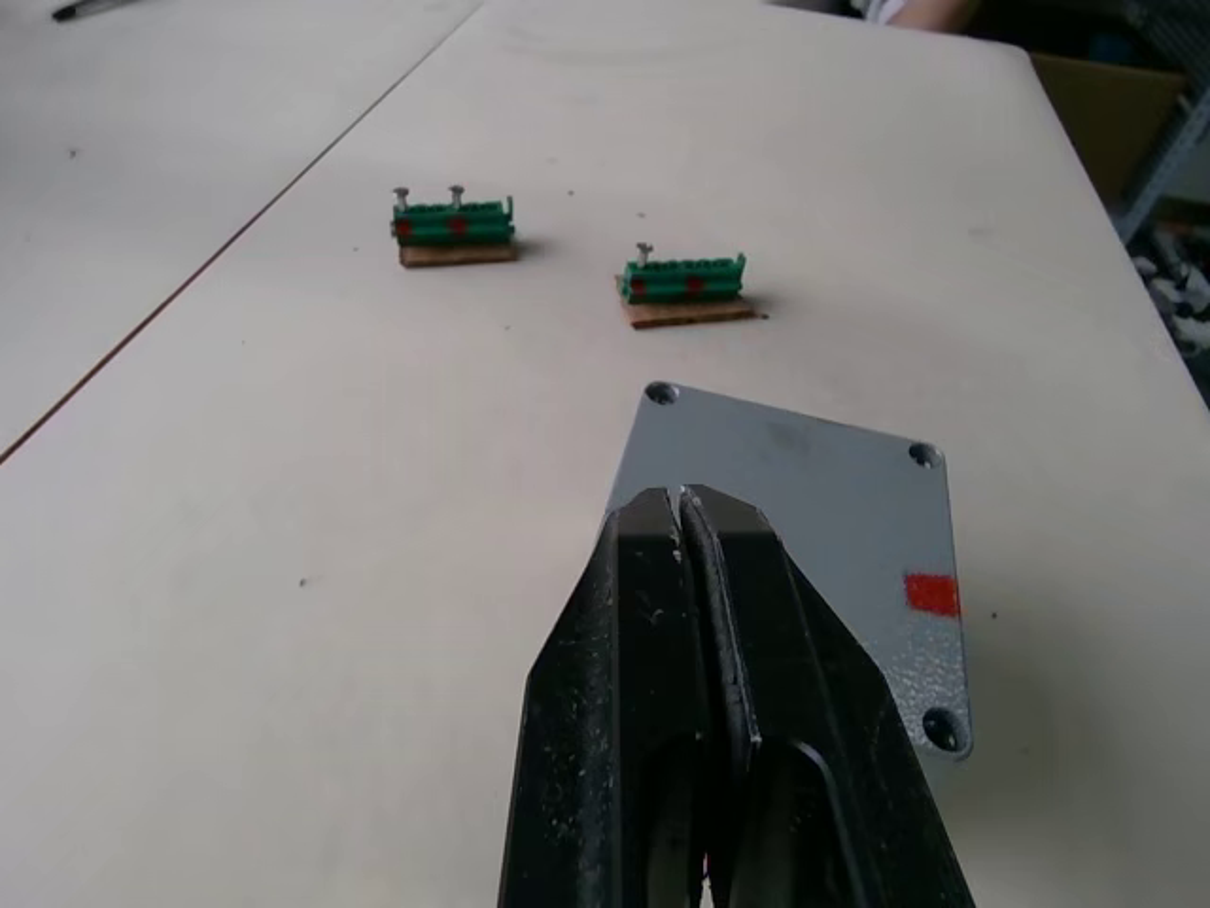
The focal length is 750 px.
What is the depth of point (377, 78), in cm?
40.5
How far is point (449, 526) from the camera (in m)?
0.209
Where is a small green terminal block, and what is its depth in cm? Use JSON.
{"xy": [649, 282], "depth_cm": 27.5}
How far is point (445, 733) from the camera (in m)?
0.170
